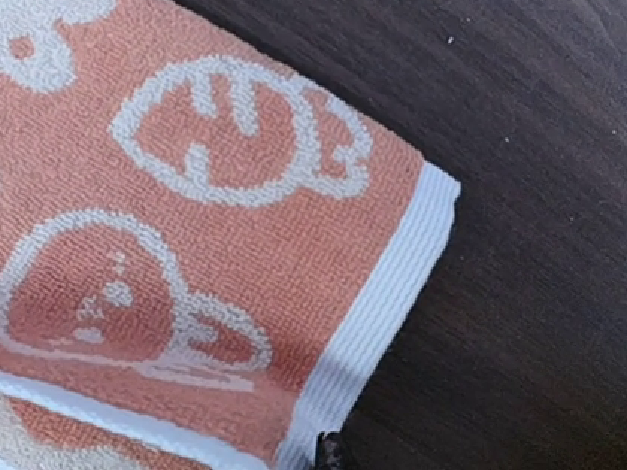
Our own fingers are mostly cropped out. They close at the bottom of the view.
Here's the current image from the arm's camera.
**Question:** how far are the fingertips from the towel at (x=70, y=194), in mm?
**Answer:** 78 mm

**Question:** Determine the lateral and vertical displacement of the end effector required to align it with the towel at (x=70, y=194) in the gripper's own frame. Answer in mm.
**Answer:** left: 53 mm; up: 37 mm

